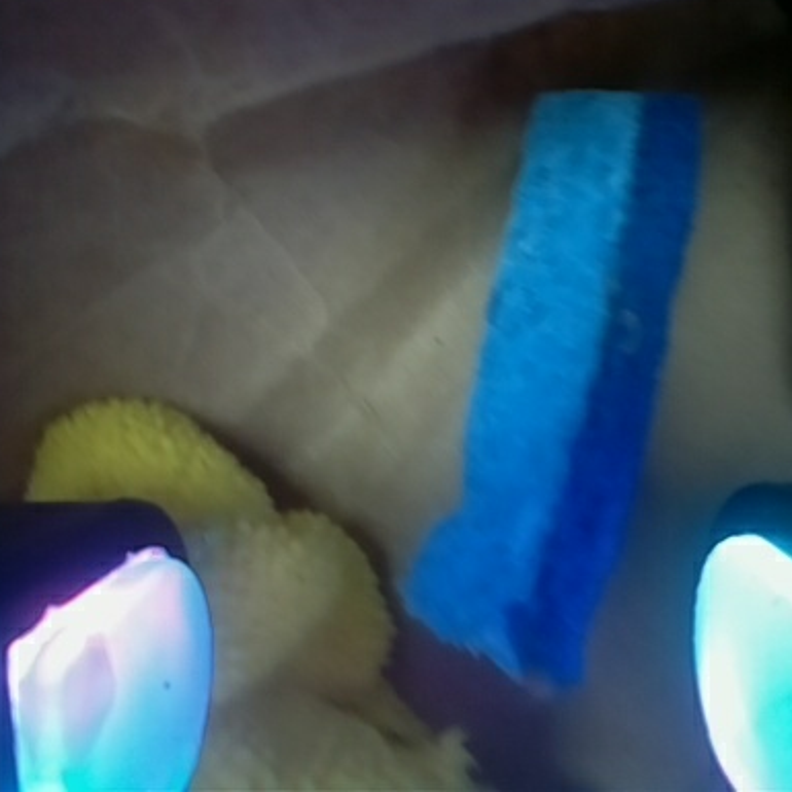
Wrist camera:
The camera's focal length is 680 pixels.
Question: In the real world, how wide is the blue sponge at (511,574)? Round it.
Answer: Close to 2 cm.

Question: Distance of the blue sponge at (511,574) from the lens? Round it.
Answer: 7 cm or so.

